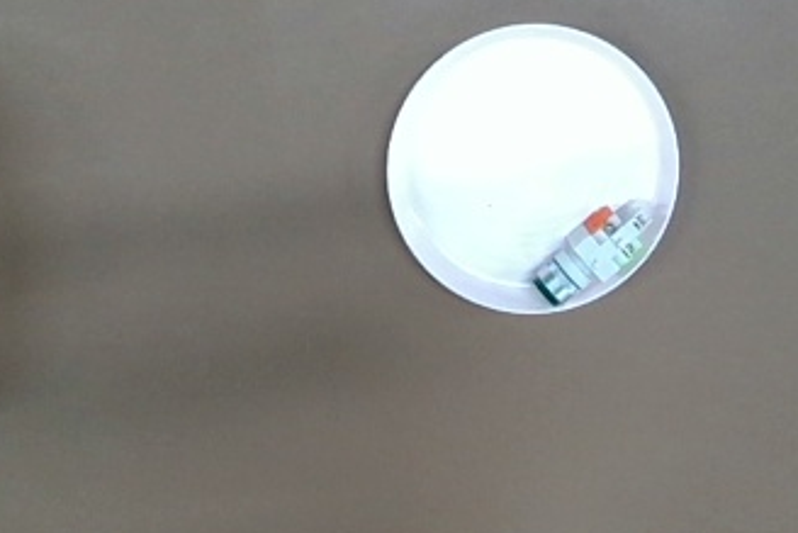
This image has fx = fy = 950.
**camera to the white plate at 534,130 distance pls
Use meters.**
0.603 m.

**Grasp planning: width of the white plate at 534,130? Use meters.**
0.185 m.

